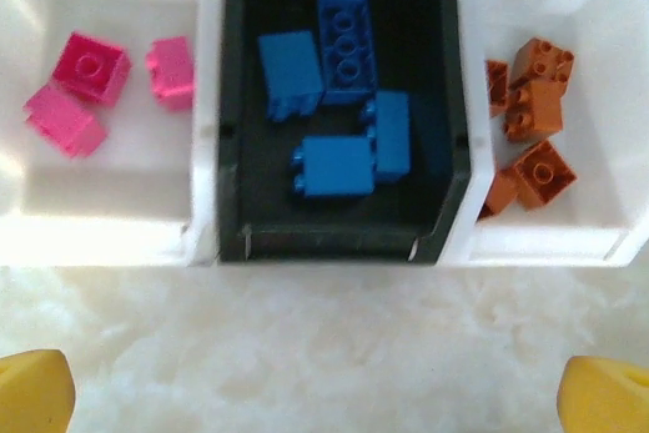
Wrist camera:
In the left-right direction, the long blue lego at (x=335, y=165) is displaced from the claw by 1.1 centimetres right.
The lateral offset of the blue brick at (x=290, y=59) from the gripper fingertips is 1.4 centimetres left.
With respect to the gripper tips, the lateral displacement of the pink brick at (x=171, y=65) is 8.0 centimetres left.
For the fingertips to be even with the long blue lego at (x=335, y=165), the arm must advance 18.4 centimetres.
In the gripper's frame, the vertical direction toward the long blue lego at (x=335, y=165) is down.
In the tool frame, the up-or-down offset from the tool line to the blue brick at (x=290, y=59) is 2.1 centimetres up.
